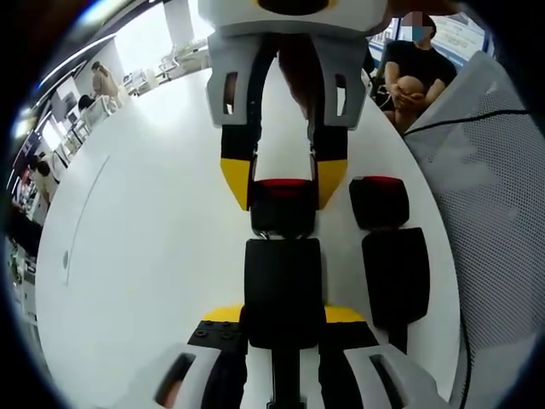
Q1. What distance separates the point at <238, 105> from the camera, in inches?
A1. 3.9

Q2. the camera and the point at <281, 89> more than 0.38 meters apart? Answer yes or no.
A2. No

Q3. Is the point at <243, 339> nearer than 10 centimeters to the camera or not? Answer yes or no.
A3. Yes

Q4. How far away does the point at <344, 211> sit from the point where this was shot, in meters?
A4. 0.159

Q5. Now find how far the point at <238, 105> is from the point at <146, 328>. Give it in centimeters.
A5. 20.2

